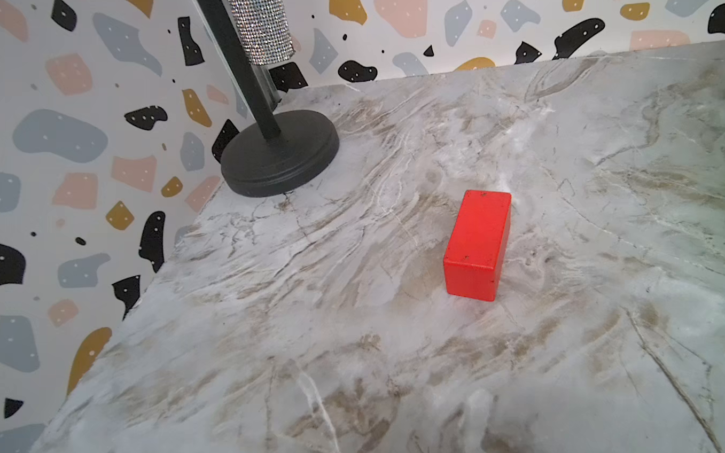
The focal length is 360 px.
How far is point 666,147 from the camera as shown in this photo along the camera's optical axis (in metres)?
0.241

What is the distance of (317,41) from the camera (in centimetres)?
45.1

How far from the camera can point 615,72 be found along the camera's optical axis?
32.2 cm

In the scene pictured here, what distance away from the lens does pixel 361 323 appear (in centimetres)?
21.0

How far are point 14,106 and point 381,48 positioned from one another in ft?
1.037

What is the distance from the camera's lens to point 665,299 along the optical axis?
0.166 metres

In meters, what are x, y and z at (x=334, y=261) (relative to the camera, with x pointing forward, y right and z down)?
(0.253, -0.018, 0.024)

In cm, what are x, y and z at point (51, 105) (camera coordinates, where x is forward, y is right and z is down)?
(31.6, -22.8, -8.1)

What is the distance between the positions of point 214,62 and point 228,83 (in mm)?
25

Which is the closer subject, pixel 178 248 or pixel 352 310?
pixel 352 310

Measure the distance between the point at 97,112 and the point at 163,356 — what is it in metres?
0.216

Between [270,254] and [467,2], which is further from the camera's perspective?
[467,2]

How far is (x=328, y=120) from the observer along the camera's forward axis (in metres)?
0.364

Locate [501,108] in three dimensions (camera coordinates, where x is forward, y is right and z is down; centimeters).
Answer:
(33.0, 12.8, -9.9)

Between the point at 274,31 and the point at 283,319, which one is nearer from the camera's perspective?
the point at 283,319

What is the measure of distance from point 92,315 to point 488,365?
12.45 inches

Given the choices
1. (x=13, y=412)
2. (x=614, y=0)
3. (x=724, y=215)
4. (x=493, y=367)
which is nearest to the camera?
(x=493, y=367)

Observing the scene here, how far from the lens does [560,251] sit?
20.6cm

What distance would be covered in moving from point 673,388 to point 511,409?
0.073 meters

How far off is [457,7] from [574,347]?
1.138 feet

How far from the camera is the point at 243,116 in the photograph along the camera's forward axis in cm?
49.5

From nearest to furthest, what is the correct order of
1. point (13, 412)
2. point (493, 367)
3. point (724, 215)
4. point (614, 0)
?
point (493, 367), point (724, 215), point (13, 412), point (614, 0)

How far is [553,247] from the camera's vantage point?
0.209m
